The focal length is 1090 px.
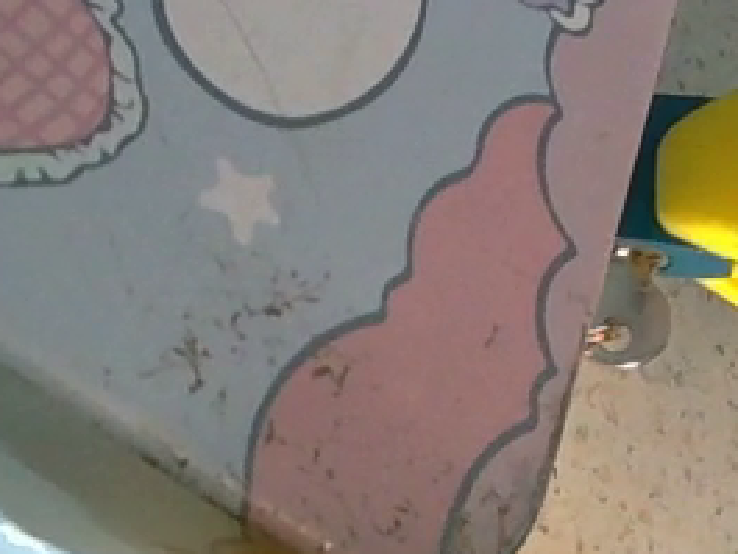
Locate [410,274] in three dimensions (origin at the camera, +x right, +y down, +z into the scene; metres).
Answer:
(0.003, 0.000, 0.085)

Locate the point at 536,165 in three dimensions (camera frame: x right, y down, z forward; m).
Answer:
(0.015, -0.010, 0.096)

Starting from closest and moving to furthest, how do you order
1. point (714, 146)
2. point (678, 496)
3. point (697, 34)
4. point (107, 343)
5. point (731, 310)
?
point (107, 343)
point (714, 146)
point (678, 496)
point (731, 310)
point (697, 34)

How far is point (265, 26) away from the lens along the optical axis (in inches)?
3.17

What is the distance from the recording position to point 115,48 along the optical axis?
0.072 m

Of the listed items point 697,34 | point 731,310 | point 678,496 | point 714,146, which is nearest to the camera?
point 714,146

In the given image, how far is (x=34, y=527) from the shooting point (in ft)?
0.314

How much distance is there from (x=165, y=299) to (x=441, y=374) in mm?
24

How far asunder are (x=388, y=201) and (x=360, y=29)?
0.046 ft

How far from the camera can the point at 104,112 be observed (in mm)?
71

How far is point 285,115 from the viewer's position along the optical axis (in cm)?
8.0

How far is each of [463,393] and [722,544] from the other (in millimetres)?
154

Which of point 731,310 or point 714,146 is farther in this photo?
point 731,310

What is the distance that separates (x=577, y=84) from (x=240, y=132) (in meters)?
0.040

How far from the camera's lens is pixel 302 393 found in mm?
77

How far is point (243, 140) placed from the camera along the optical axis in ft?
0.254

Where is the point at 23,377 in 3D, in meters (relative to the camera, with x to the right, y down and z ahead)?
(-0.021, 0.006, 0.066)

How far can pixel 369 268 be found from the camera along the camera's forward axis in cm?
8.2

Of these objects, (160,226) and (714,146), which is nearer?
(160,226)

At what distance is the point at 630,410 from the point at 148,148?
15.8 cm

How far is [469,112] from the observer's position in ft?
0.304

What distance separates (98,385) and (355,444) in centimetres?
2.0

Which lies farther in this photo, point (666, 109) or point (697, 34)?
point (697, 34)
